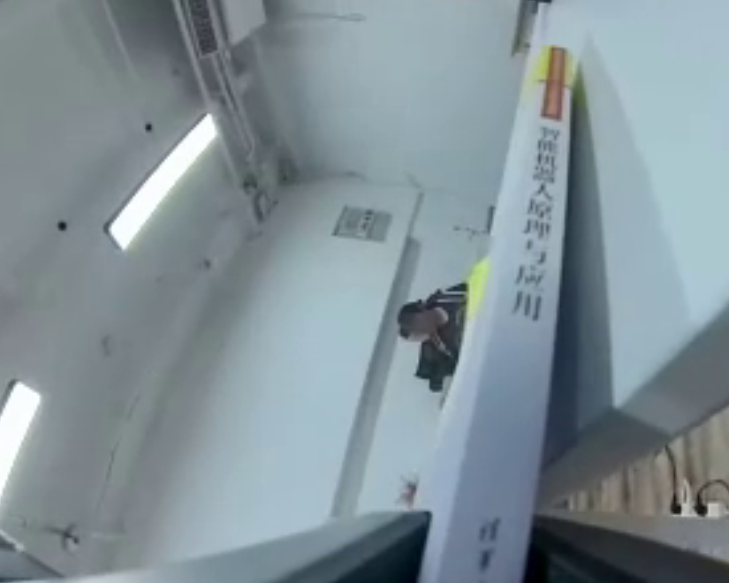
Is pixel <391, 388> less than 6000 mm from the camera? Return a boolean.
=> true
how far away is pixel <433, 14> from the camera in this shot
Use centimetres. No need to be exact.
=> That's 292 cm.
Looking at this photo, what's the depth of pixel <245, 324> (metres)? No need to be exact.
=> Pixel <245, 324> sits about 3.63 m away.
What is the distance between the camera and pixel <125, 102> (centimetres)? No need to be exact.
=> About 279 cm.
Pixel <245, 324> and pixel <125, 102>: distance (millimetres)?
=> Around 2027 mm, point to point.
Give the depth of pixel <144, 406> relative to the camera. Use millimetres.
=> 3005 mm.
